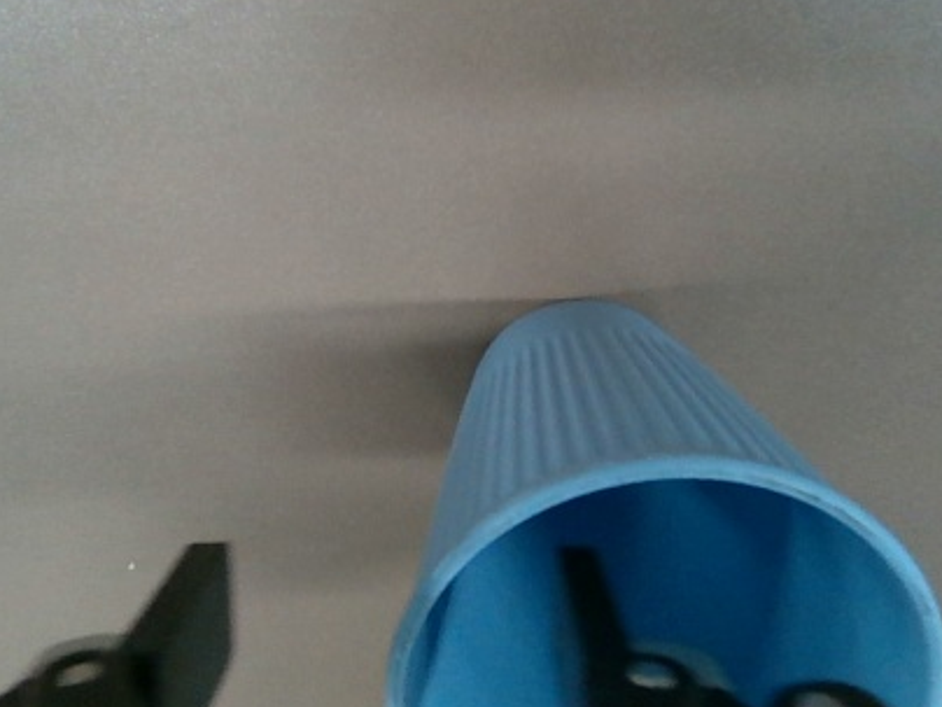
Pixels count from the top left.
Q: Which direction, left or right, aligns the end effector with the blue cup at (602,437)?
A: right
